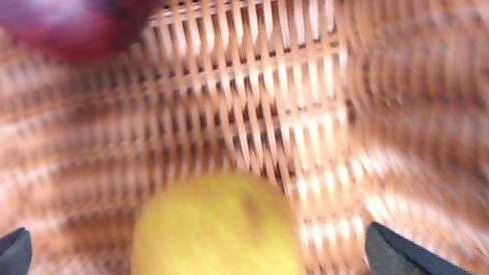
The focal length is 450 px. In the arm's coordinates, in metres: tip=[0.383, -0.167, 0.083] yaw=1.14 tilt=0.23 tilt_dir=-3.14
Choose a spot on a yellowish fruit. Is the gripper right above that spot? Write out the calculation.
Yellowish fruit: pixel (218, 272)
Spot straight below the gripper: (206, 228)
Offset right in the image ~ 0.003 m
Offset up in the image ~ -0.013 m
Image right, in the arm's axes = (cos(yaw), sin(yaw)) = (cos(1.14), sin(1.14)) = (0.418, 0.909)
Image up, in the arm's axes = (-sin(yaw), cos(yaw)) = (-0.909, 0.418)
Move = offset right * image right + offset up * image up = 0.003 * (0.418, 0.909) + (-0.013) * (-0.909, 0.418) = (0.013, -0.003) m
Target = tip + move = (0.383, -0.167) + (0.013, -0.003) = (0.396, -0.170) m
Distance to move = sqrt(0.013**2 + (-0.003)**2) = 0.013 m
Lined up (within 0.02 m)? 0.013 < 0.02, so yes
